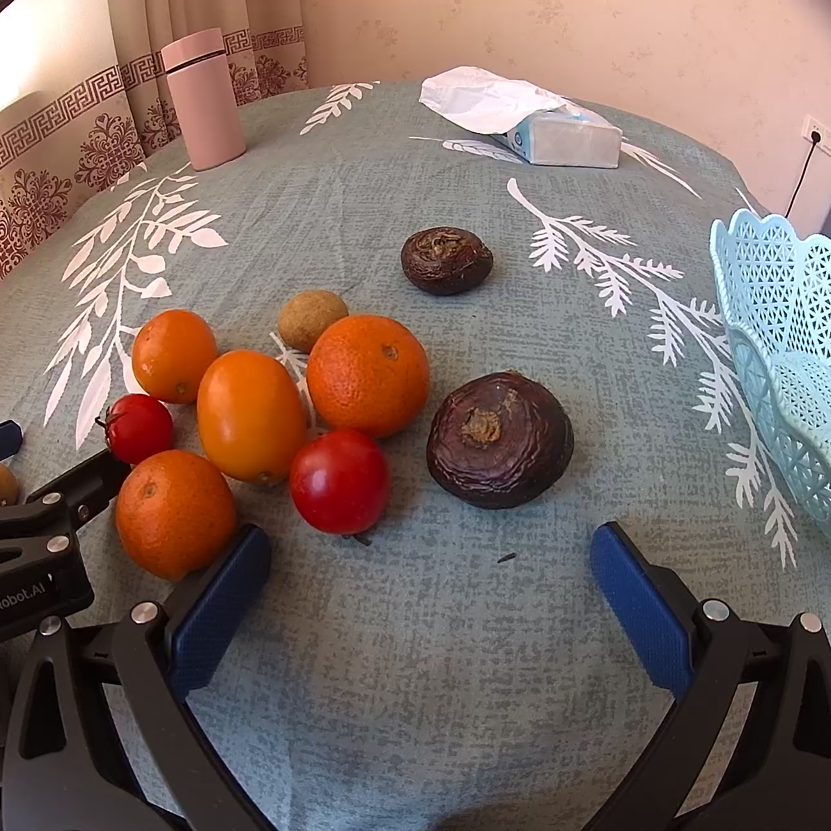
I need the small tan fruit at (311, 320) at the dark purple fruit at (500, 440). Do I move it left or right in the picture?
right
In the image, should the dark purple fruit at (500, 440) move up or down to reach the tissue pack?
up
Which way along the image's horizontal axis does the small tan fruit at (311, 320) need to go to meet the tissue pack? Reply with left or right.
right
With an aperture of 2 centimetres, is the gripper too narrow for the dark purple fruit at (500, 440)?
yes
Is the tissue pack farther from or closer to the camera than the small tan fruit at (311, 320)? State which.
farther
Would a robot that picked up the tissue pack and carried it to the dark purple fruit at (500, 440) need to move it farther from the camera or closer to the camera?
closer
